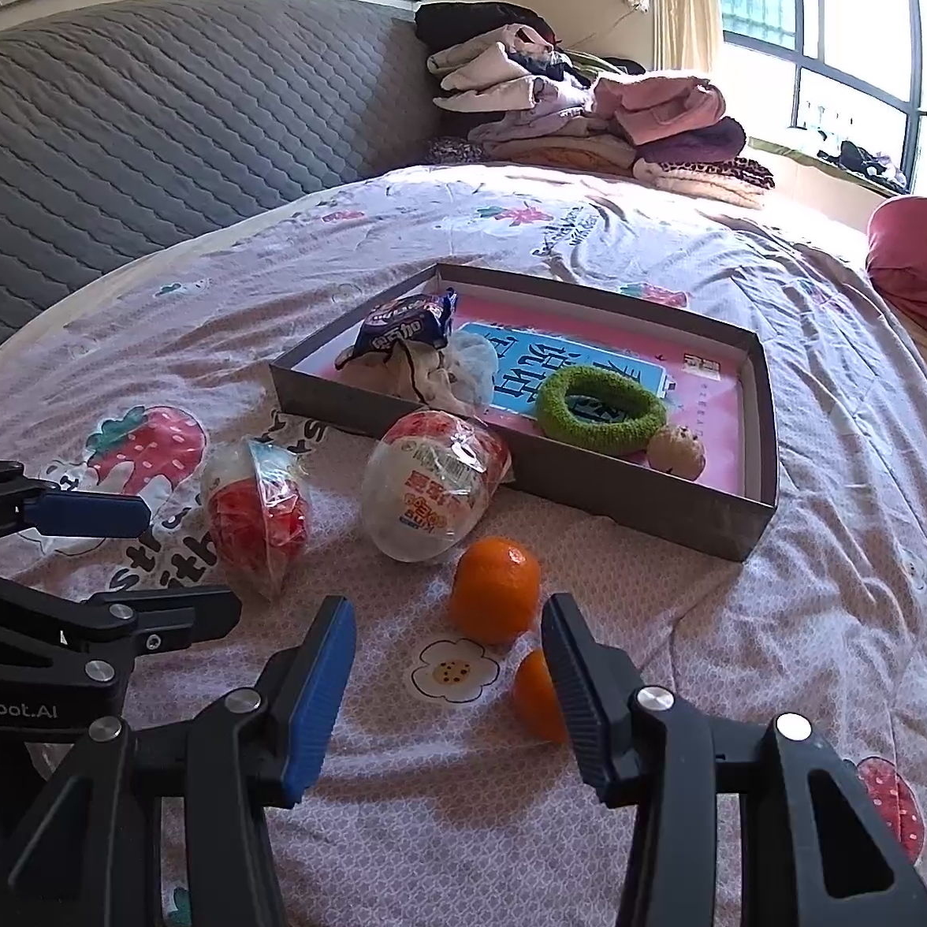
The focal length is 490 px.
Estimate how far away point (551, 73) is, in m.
1.042
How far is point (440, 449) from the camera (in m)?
0.195
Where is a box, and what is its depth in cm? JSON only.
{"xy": [717, 515], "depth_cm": 20.2}
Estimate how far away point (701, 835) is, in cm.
4.6
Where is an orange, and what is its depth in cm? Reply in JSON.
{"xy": [494, 604], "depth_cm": 17.3}
